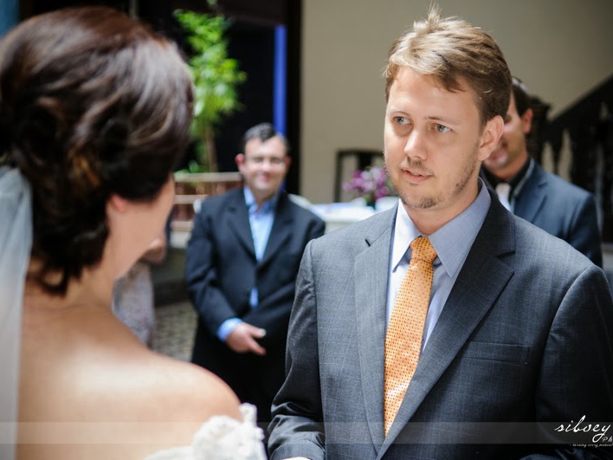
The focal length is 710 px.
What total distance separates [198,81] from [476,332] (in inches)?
442

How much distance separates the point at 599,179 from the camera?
732 cm

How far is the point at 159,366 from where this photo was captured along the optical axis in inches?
39.6

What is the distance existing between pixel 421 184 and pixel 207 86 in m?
11.3

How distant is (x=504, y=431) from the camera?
138cm

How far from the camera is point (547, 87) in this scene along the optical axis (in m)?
8.21

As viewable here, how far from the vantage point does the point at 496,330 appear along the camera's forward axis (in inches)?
55.4

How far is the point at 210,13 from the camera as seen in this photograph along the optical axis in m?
10.7

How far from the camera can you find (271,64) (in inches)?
544

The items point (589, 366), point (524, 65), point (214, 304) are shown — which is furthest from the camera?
point (524, 65)

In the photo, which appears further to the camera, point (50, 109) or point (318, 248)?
point (318, 248)

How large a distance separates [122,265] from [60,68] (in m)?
0.30

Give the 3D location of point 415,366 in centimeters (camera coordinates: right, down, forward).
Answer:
(22, 28, 145)

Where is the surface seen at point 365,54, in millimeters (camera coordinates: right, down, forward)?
(729, -2159, 8728)

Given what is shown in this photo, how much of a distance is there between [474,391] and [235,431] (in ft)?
1.92

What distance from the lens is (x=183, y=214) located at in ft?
39.5

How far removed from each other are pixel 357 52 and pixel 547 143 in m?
2.87

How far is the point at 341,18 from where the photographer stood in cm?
869

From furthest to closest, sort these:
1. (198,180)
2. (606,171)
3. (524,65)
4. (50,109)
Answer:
(198,180) > (524,65) > (606,171) > (50,109)

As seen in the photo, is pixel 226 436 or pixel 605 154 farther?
pixel 605 154

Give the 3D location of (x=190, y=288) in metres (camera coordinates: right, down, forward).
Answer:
(-0.57, 0.29, 3.48)

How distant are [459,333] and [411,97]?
1.60 ft

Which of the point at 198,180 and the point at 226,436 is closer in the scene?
the point at 226,436
